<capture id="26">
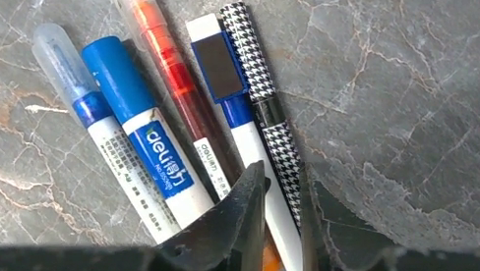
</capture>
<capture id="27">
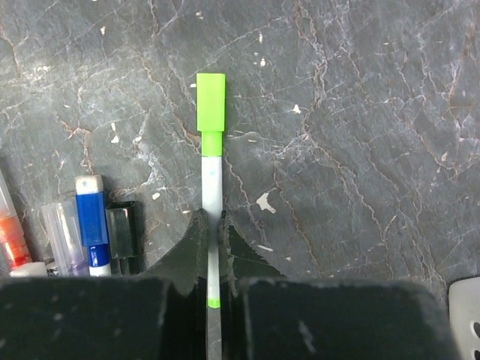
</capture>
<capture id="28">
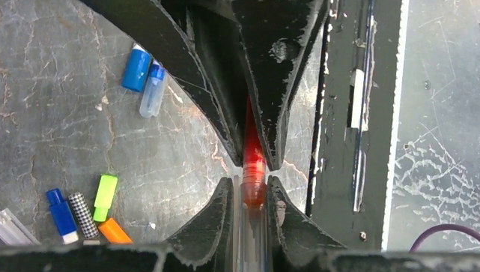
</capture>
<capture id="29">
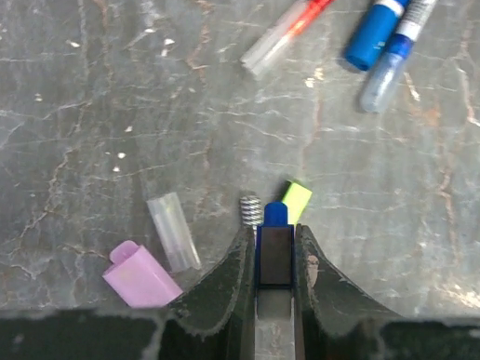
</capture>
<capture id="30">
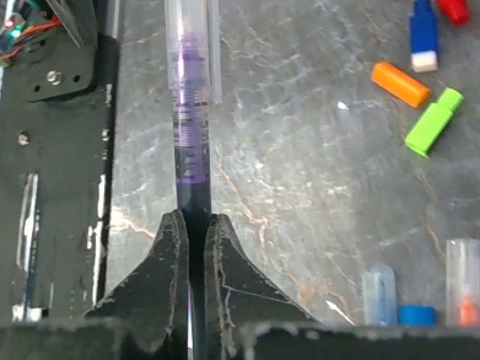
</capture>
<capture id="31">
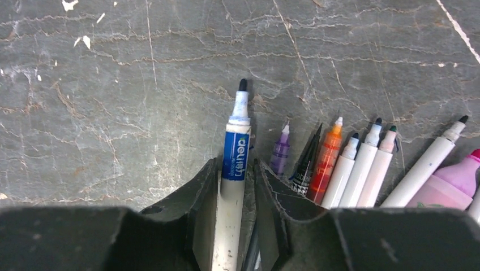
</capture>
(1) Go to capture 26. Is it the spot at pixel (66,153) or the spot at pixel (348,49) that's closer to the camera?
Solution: The spot at pixel (348,49).
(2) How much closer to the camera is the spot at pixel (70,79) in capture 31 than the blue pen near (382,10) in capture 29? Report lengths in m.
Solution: 0.040 m.
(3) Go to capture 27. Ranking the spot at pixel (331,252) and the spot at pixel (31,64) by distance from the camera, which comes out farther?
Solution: The spot at pixel (331,252).
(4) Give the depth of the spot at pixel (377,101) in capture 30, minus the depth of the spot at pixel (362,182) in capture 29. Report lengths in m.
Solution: 0.072 m.
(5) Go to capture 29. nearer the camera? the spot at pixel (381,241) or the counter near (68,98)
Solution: The counter near (68,98).
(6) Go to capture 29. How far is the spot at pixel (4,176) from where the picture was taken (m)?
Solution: Approx. 0.201 m.
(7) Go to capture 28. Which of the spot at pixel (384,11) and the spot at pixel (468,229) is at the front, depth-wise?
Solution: The spot at pixel (468,229).
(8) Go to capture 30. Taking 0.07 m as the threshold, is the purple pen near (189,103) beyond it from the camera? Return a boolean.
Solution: True
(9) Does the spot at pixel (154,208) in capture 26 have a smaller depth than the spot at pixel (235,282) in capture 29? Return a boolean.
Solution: False
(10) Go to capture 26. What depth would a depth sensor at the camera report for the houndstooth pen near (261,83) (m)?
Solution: Approx. 0.154 m.
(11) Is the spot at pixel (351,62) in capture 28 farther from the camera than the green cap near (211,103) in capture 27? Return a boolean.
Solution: True
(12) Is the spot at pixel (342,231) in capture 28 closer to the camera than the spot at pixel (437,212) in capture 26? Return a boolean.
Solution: False
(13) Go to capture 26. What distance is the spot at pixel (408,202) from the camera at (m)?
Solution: Approx. 0.153 m.
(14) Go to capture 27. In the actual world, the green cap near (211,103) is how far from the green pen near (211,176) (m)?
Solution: Approx. 0.032 m.
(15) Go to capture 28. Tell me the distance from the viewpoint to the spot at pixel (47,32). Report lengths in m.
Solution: Approx. 0.244 m.
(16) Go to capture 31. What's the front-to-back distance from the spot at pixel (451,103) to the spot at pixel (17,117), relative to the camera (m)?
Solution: Approx. 0.028 m.
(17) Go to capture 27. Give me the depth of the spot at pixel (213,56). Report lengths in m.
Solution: Approx. 0.144 m.
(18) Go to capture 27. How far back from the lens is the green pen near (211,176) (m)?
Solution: Approx. 0.145 m.
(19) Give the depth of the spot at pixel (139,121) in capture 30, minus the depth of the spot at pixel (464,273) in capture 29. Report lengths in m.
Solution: 0.122 m.
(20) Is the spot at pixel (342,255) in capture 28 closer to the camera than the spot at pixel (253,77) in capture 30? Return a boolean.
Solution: True
